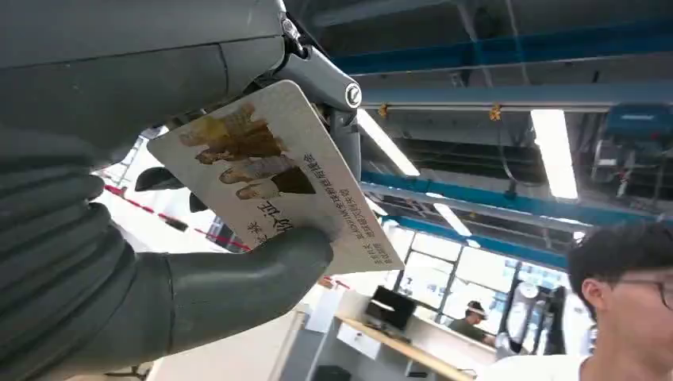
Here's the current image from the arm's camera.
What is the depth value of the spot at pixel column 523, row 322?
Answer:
Measured from the camera, the spot at pixel column 523, row 322 is 1.47 m away.
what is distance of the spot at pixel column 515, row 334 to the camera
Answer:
The distance between the lens and the spot at pixel column 515, row 334 is 1.47 m.
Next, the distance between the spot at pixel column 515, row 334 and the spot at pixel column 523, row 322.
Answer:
Going straight from the spot at pixel column 515, row 334 to the spot at pixel column 523, row 322 covers 0.06 m.
